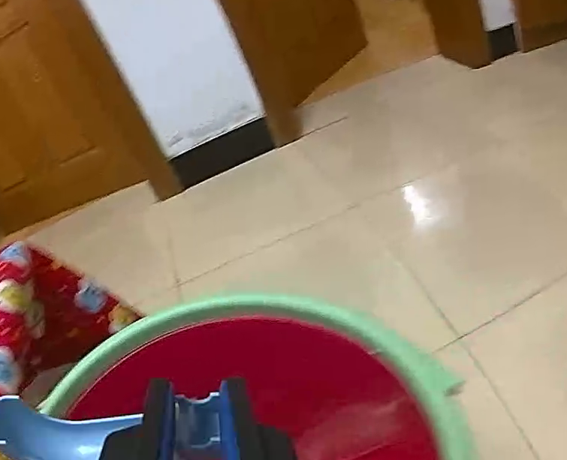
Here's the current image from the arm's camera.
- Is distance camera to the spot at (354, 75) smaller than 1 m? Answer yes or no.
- no
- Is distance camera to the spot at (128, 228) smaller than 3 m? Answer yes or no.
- yes
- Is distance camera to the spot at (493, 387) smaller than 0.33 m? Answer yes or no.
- no
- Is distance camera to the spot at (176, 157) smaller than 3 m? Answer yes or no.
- yes
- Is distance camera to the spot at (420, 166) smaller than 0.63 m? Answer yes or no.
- no
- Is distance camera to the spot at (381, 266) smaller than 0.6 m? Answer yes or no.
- no
